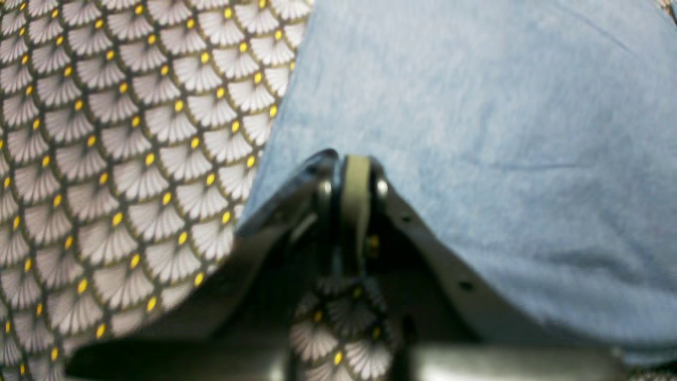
Please compare point [651, 16] and point [88, 232] and say which is nearer to the camera. Reply in plain English.
Answer: From the camera's viewpoint, the closer of point [651, 16] and point [88, 232] is point [88, 232].
Tell me how far into the scene point [264, 163] sits, measured from the camera. Round it. Reply in plain English.
Answer: The distance between the lens and point [264, 163] is 20 cm.
What distance separates point [193, 274] from the camera? Round it. Reply in plain English.
Answer: The distance from the camera to point [193, 274] is 18 cm.
